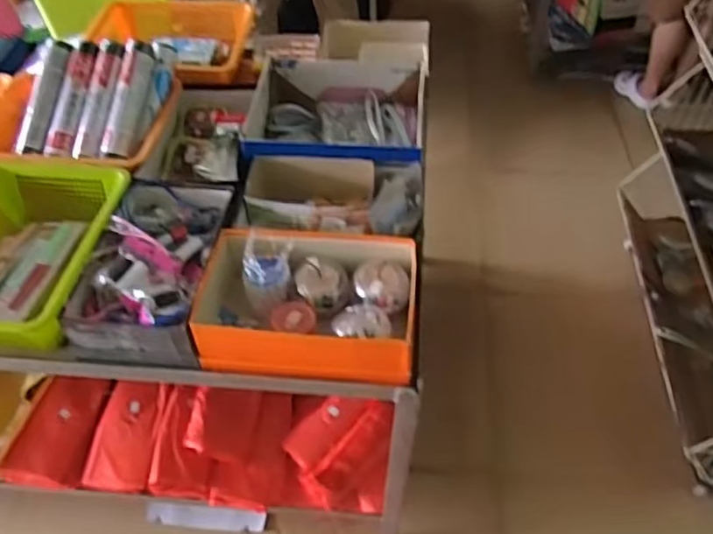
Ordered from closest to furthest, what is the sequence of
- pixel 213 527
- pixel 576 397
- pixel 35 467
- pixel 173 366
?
pixel 173 366 < pixel 35 467 < pixel 213 527 < pixel 576 397

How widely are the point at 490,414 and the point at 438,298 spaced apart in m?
0.447

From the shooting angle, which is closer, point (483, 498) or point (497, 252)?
point (483, 498)

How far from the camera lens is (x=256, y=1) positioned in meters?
2.227

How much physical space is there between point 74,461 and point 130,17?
1059 millimetres

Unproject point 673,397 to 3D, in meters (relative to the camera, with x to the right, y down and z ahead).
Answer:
(0.796, 0.329, 1.567)

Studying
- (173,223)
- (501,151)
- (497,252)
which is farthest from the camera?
(501,151)

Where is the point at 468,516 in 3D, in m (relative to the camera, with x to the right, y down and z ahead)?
(0.276, 0.617, 1.541)

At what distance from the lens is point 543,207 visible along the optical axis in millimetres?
2271

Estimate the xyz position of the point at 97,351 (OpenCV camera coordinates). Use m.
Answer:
(-0.398, 0.130, 0.958)

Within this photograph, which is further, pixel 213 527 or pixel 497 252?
pixel 497 252

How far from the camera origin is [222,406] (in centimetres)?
140.8

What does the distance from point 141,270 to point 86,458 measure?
26.18 inches

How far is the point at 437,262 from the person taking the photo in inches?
85.04

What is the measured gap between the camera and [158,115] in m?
1.227

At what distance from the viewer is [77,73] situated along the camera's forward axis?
120.7 centimetres

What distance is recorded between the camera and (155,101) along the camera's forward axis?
4.052 ft

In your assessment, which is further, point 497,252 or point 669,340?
point 497,252

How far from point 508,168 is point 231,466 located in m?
1.665

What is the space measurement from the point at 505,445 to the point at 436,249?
2.419 feet

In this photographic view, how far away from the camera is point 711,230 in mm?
1596

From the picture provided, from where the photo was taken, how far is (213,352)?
3.146 ft

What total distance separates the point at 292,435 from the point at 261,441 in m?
0.074
